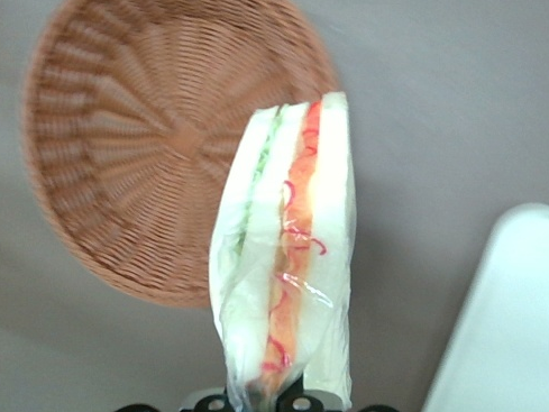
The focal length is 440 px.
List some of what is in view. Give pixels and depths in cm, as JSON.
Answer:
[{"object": "sandwich", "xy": [285, 259], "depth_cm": 15.2}, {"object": "reddish-brown wicker basket", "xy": [135, 146], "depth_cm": 43.5}]

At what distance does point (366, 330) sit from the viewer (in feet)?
1.350

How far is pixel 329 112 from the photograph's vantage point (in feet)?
0.639

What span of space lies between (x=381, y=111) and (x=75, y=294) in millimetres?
376

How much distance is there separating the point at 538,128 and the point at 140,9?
1.171 feet

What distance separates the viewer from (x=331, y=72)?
1.094 feet

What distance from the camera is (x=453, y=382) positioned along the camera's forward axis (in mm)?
393

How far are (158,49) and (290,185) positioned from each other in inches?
11.78

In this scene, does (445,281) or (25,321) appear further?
(25,321)

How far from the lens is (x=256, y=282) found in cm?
14.8

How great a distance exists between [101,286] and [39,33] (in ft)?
0.867

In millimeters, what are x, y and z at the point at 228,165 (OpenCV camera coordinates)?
(-42, -37, 408)

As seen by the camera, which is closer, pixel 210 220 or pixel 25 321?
pixel 210 220

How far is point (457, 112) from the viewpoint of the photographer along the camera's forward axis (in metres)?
0.369

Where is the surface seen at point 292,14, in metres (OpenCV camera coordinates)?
(0.014, -0.144, 0.334)

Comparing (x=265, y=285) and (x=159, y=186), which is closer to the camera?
(x=265, y=285)

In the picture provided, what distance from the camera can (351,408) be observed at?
1.388ft

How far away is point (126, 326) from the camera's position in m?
0.478
